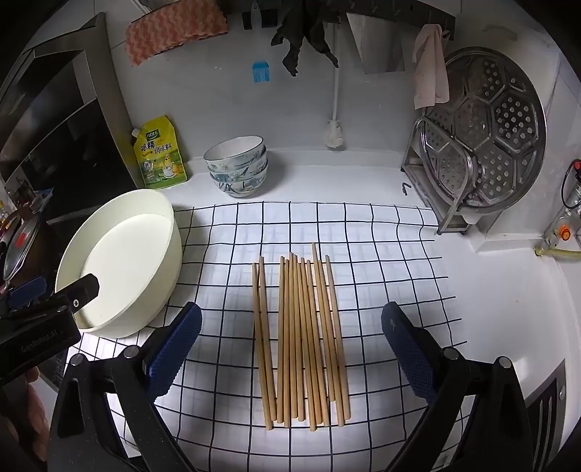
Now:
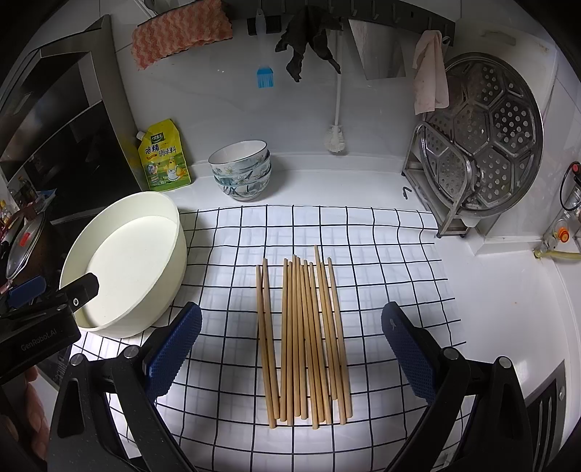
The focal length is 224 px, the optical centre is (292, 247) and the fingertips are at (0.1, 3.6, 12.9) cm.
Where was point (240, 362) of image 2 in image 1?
[236, 363]
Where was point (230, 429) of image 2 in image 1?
[227, 430]
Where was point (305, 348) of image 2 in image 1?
[302, 348]
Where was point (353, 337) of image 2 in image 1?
[352, 337]
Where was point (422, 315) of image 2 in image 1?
[422, 314]
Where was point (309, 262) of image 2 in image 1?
[306, 260]
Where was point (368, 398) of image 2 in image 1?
[367, 400]
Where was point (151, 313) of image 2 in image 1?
[147, 313]
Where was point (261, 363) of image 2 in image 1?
[258, 363]
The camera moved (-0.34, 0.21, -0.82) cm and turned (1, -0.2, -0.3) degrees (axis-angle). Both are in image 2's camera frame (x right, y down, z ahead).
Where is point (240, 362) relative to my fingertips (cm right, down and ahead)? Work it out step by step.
In image 1: (236, 363)
Lens distortion: too large to triangulate
Depth ≈ 25.9 cm
Right of the camera ≈ -6.7 cm
Down from the camera ≈ 15.0 cm
Offset = (right, down, depth) - fingertips = (-6.7, 15.0, 25.9) - (0.1, 3.6, 12.9) = (-6.8, 11.4, 13.0) cm
Would the fingertips close on that exact spot? no
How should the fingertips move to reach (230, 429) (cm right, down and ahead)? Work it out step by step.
In image 1: (227, 430)
Lens distortion: too large to triangulate
Depth ≈ 20.0 cm
Right of the camera ≈ -7.5 cm
Down from the camera ≈ 22.4 cm
Offset = (right, down, depth) - fingertips = (-7.5, 22.4, 20.0) - (0.1, 3.6, 12.9) = (-7.6, 18.8, 7.1) cm
Would the fingertips close on that exact spot? no
